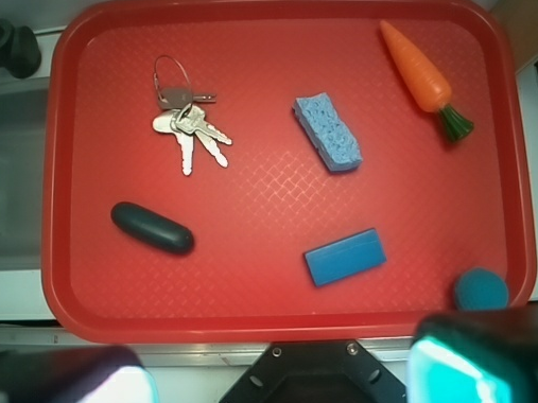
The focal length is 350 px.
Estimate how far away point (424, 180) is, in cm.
30.2
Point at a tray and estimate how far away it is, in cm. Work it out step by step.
Position in the image: (259, 270)
Edges: (45, 171), (525, 162)
Span in the image = sqrt((525 - 45)^2 + (171 - 162)^2) = 480 px
Actual span: about 41.1 cm
Distance from the camera = focal length * actual span / span in the image = 350 * 41.1 / 480 = 30.0 cm
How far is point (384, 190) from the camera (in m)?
0.30
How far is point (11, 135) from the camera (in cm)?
30.4
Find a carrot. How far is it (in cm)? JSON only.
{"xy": [420, 68], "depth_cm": 29.1}
